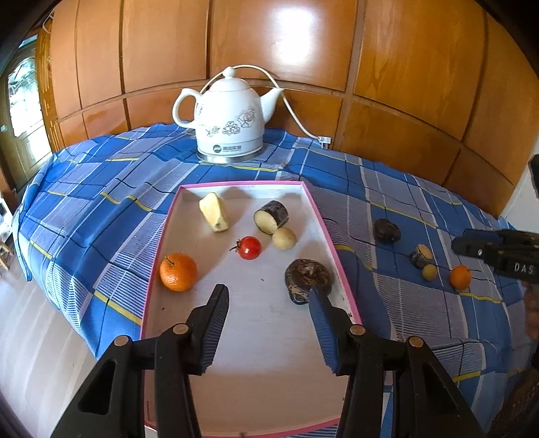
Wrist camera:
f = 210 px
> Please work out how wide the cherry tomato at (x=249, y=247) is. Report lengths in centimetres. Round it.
That'd be about 3 centimetres.
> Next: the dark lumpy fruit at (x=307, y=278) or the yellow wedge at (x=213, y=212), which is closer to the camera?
The dark lumpy fruit is closer to the camera.
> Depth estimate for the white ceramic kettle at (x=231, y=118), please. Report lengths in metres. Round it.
0.33 metres or so.
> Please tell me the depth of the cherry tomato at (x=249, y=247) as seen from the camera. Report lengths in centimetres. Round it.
Somewhere near 22 centimetres.
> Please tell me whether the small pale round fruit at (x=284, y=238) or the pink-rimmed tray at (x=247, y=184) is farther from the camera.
It would be the pink-rimmed tray.
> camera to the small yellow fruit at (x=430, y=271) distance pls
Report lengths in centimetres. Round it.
Estimated at 22 centimetres.
